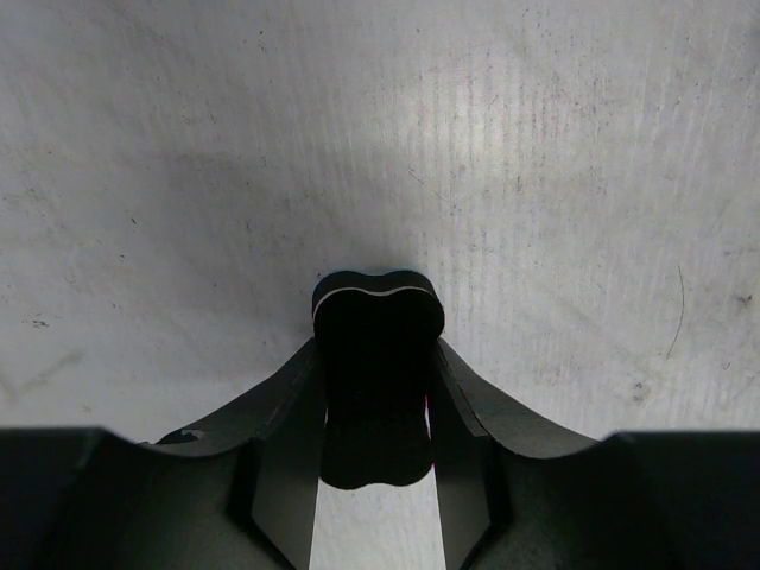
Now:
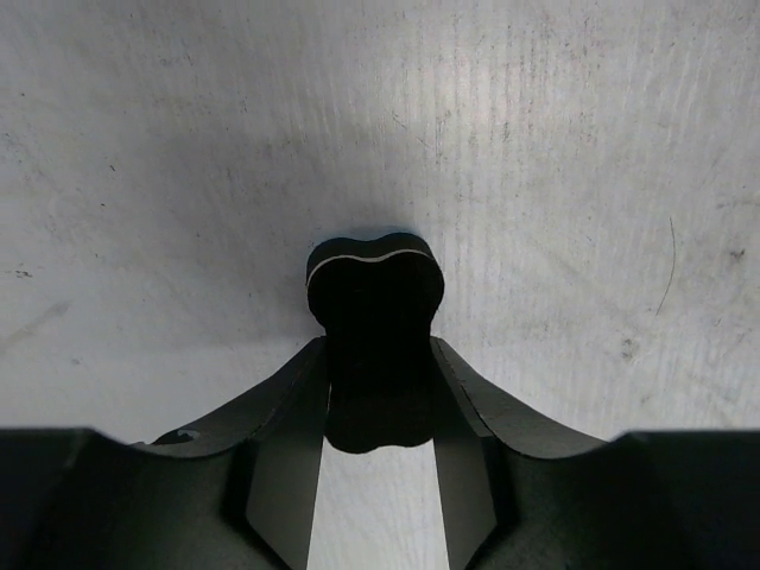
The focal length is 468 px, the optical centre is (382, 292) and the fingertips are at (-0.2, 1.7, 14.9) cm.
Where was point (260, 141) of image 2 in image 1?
[279, 195]
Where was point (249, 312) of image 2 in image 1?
[264, 360]
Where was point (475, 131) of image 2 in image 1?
[488, 184]
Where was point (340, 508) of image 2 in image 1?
[350, 556]
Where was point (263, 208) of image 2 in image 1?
[280, 259]
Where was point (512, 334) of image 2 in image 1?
[524, 379]
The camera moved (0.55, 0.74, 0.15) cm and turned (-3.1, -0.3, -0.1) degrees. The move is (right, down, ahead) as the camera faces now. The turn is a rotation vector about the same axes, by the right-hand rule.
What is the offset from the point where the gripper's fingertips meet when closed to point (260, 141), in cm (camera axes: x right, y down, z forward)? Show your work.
Match in image 1: (279, 195)
Lens distortion: small
With the camera's turn undone = (279, 195) rotated by (3.1, 0.3, 0.1) degrees = (280, 168)
Parallax in y = 168 - 141 = 27 px
Pixels from centre = 168 - 292 = -124 px
Depth = (focal length * move down - pixels from centre * move ahead) / parallax = (468 * 0.74 - (-124) * 0.15) / 27 = (346.32 - (-18.6)) / 27 = 364.92 / 27 = 13.5 cm
Right of the camera = (x - centre x) * depth / focal length = (260 - 382) * 13.5 / 468 = -3.5 cm
Down from the camera = (y - centre y) * depth / focal length = (141 - 292) * 13.5 / 468 = -4.4 cm
Offset = (right, down, depth) - fingertips = (-3.5, -4.4, 13.5) - (-0.2, 1.7, 14.9) = (-3.3, -6.1, -1.4) cm
Between the fingers? no
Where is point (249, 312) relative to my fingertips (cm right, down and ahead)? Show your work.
Match in image 1: (264, 360)
Lens distortion: small
With the camera's turn undone = (264, 360) rotated by (3.1, 0.3, 0.1) degrees = (267, 334)
Parallax in y = 334 - 312 = 22 px
Pixels from centre = 334 - 292 = 42 px
Depth = (focal length * move down - pixels from centre * move ahead) / parallax = (468 * 0.74 - 42 * 0.15) / 22 = (346.32 - 6.3) / 22 = 340.02 / 22 = 15.5 cm
Right of the camera = (x - centre x) * depth / focal length = (249 - 382) * 15.5 / 468 = -4.4 cm
Down from the camera = (y - centre y) * depth / focal length = (312 - 292) * 15.5 / 468 = 0.7 cm
Offset = (right, down, depth) - fingertips = (-4.4, 0.7, 15.5) - (-0.2, 1.7, 14.9) = (-4.2, -1.0, 0.6) cm
Between the fingers? maybe
